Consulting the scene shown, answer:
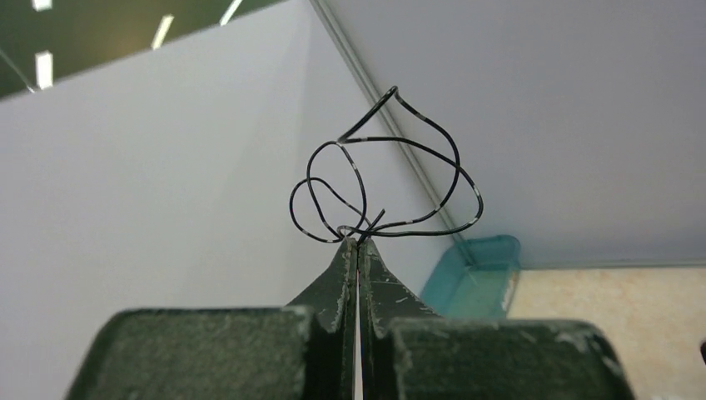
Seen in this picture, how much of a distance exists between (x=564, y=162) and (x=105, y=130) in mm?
940

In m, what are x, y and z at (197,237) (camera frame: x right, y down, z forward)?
(-0.301, 0.071, 0.669)

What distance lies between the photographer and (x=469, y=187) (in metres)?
1.04

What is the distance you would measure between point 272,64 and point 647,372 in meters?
0.96

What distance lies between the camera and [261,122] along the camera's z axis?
790 millimetres

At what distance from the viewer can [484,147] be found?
0.94 metres

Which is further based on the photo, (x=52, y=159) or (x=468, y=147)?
(x=468, y=147)

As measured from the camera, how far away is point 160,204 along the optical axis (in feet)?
2.08

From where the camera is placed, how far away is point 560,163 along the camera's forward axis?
0.85 metres

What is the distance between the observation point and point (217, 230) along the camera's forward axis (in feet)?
2.28

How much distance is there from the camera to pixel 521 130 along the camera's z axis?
86.0 centimetres

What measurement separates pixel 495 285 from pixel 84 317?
93.6cm

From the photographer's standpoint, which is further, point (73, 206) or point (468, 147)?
point (468, 147)

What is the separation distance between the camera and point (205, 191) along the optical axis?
68.9 centimetres

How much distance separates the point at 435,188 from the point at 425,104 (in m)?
0.27

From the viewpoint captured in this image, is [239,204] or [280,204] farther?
[280,204]

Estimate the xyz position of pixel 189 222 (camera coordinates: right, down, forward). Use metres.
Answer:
(-0.313, 0.042, 0.662)

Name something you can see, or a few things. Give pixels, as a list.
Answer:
- dark cable (384, 139)
